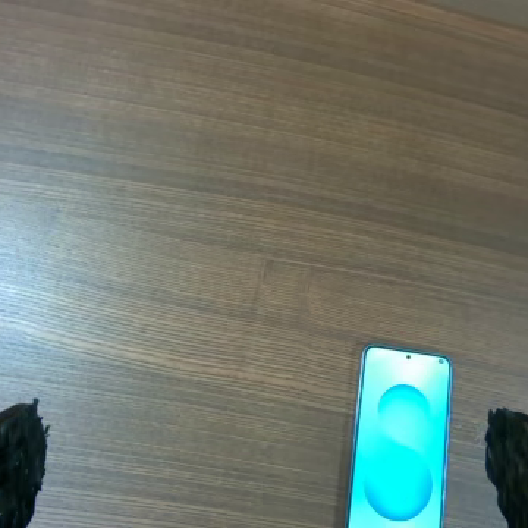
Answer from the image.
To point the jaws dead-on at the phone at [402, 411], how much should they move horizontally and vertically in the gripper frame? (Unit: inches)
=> 3.7 inches right; 7.1 inches down
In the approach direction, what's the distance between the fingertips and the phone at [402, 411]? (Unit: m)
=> 0.199 meters
